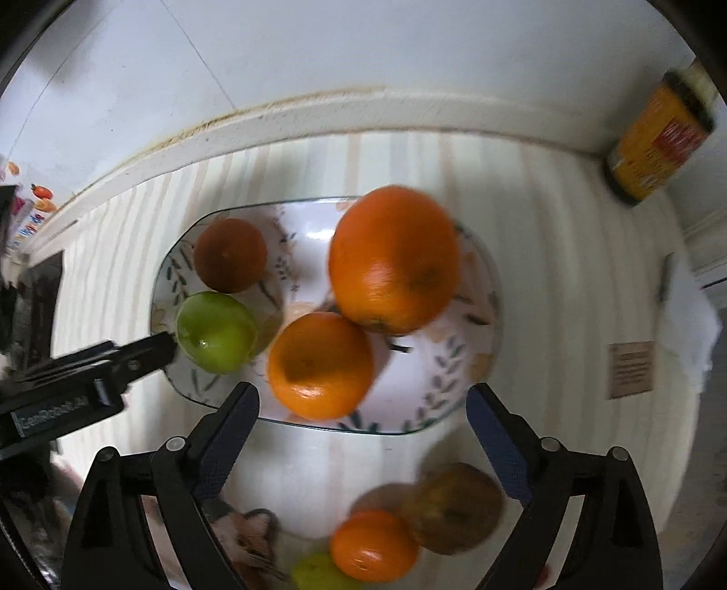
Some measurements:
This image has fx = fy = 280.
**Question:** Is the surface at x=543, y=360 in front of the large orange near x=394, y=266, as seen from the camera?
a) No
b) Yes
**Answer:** a)

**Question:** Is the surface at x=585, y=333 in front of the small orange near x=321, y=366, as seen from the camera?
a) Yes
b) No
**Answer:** b)

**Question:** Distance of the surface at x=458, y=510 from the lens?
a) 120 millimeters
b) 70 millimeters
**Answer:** a)

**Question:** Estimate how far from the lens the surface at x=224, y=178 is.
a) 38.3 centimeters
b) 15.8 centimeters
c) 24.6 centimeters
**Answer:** c)

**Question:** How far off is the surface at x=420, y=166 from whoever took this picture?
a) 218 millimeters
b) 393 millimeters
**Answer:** a)

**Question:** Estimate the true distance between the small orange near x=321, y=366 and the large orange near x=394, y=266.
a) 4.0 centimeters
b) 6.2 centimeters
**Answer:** b)

